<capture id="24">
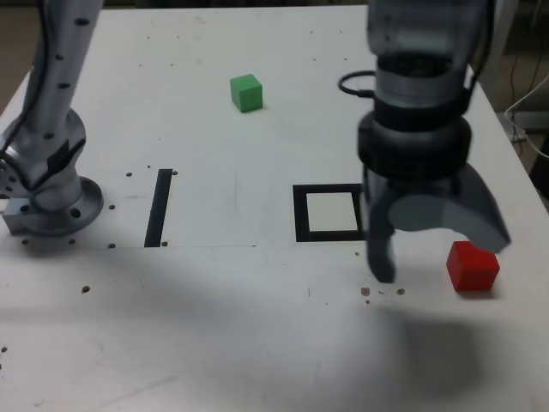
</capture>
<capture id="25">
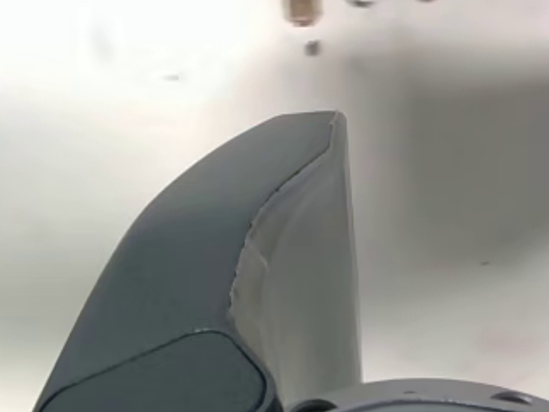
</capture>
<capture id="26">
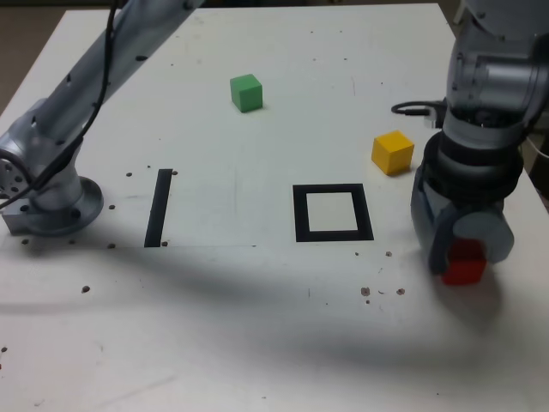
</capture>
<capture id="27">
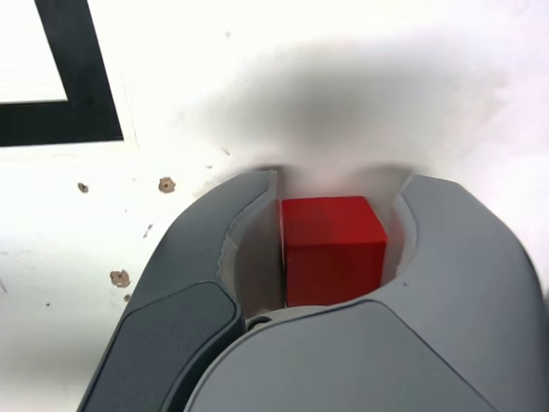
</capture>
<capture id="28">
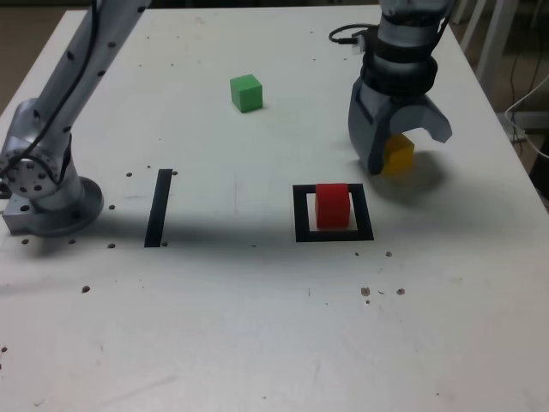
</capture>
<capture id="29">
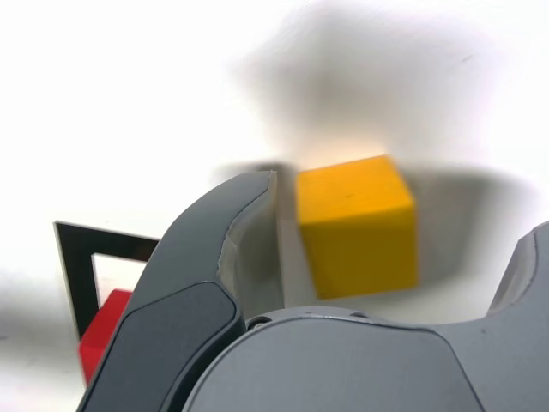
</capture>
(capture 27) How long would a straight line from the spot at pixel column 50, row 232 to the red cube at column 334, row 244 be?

The red cube at column 334, row 244 lies at a distance from the spot at pixel column 50, row 232 of about 13.9 cm.

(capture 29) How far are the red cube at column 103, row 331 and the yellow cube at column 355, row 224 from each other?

Taking depth into account, the red cube at column 103, row 331 and the yellow cube at column 355, row 224 are 14.2 cm apart.

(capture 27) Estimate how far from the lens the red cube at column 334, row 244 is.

In camera coordinates, the red cube at column 334, row 244 has a depth of 12.4 cm.

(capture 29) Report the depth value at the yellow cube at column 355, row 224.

The image puts the yellow cube at column 355, row 224 at a depth of 11.3 cm.

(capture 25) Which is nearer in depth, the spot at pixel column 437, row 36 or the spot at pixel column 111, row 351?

Between the spot at pixel column 437, row 36 and the spot at pixel column 111, row 351, the one more in the foreground is the spot at pixel column 111, row 351.

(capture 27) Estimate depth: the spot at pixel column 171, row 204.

The estimated depth of the spot at pixel column 171, row 204 from the camera is 16.0 cm.

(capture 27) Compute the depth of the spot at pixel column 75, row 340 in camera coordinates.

Seen from the camera, the spot at pixel column 75, row 340 lies at a depth of 20.4 cm.

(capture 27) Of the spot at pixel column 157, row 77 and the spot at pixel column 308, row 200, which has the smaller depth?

The spot at pixel column 157, row 77 and the spot at pixel column 308, row 200 differ in depth, and the closer of them is the spot at pixel column 157, row 77.

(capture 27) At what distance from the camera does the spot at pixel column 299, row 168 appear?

Measured from the camera, the spot at pixel column 299, row 168 is 15.4 cm away.

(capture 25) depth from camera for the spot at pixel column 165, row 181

From where the picture was taken, the spot at pixel column 165, row 181 is about 24.4 cm away.

